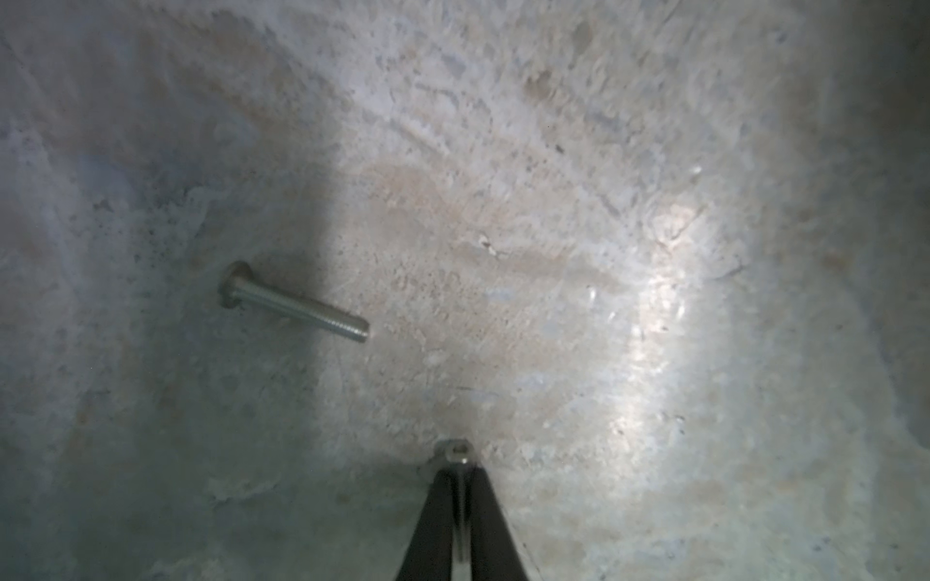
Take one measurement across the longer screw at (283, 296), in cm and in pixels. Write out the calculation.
Actual size ≈ 3.5 cm
Edges: (221, 281), (347, 313)
Size in the image = sqrt((347 - 221)^2 + (313 - 281)^2) = 130 px
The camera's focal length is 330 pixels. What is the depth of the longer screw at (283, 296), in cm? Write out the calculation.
Distance from the camera = focal length * actual size / size in the image = 330 * 3.5 / 130 = 8.9 cm
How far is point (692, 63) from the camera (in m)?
0.074
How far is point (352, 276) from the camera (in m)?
0.088
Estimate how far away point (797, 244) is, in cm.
8.1
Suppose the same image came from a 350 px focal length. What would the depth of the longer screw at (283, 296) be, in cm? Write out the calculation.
Distance from the camera = focal length * actual size / size in the image = 350 * 3.5 / 130 = 9.4 cm
